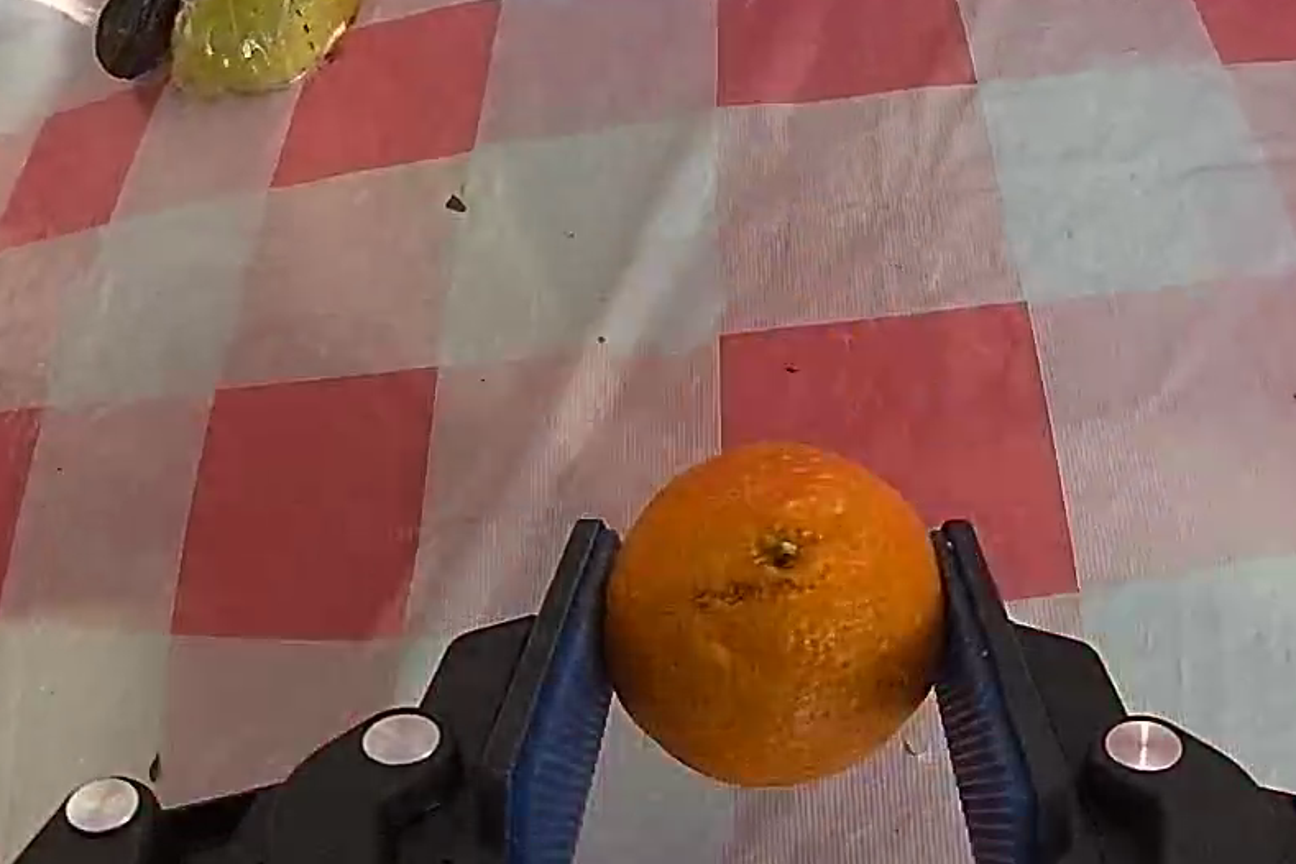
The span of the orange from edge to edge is 3.5 centimeters.
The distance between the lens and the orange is 9.4 centimeters.
